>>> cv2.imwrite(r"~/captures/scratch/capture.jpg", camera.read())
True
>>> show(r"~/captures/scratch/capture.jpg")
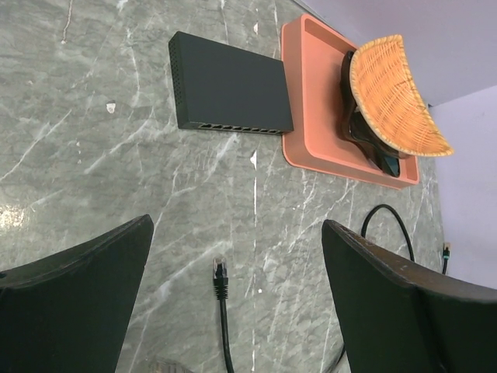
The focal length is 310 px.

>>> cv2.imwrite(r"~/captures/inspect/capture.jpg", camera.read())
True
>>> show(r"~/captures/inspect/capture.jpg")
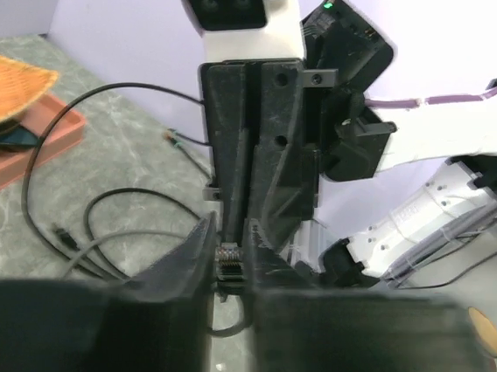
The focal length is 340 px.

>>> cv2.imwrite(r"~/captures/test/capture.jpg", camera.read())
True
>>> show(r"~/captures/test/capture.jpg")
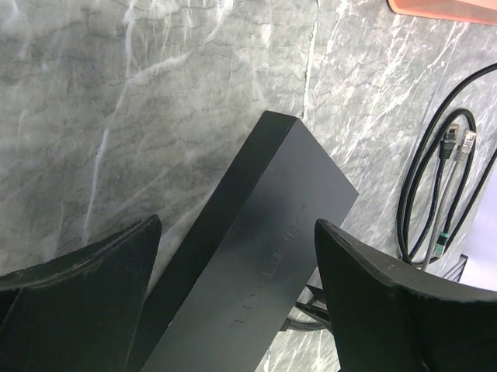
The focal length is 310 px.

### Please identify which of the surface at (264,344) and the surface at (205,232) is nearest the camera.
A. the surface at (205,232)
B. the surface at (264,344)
A

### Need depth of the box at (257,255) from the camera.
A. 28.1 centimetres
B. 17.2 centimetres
B

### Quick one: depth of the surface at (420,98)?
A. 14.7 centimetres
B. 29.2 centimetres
B

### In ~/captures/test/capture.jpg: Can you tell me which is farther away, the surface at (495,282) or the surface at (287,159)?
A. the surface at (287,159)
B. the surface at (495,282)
B

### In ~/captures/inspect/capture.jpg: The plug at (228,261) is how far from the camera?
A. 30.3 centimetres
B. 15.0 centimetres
B

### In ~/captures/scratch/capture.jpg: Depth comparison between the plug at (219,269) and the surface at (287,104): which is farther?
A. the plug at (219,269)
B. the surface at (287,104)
B

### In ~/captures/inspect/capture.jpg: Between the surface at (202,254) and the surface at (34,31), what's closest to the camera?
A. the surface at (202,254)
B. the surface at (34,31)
A

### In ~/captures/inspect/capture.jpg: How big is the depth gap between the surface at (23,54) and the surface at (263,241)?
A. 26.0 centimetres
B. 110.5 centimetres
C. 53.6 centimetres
C

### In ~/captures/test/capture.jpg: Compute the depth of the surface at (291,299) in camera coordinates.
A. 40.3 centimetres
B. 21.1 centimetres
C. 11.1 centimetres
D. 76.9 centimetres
B

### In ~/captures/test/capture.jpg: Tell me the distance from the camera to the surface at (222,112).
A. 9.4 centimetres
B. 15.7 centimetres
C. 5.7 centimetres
B

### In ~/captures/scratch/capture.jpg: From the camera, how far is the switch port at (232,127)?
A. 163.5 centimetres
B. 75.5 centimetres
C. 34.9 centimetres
C

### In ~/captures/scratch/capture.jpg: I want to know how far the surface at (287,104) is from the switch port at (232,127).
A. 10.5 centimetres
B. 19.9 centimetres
A

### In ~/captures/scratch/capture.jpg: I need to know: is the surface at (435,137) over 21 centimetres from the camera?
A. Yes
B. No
A

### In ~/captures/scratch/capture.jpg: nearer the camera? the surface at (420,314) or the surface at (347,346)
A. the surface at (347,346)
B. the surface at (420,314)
B

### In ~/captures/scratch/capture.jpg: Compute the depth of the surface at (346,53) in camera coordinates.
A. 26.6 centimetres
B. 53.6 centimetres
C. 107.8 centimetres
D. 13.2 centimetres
B

